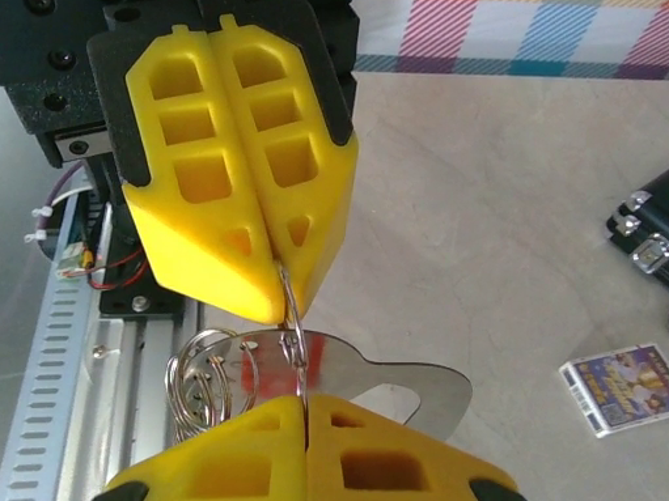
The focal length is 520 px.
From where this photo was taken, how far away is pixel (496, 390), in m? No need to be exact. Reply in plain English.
In camera coordinates, pixel (496, 390) has a depth of 0.43m.
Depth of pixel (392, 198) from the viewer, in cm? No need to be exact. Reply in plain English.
The depth of pixel (392, 198) is 54cm.
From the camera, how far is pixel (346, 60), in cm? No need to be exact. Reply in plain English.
The distance from the camera to pixel (346, 60) is 16cm.
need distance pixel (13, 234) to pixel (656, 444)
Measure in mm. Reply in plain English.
A straight line from pixel (13, 234) to pixel (656, 444) would be 576mm long.
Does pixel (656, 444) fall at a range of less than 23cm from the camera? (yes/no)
No
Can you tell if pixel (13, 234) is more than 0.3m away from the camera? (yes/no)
Yes
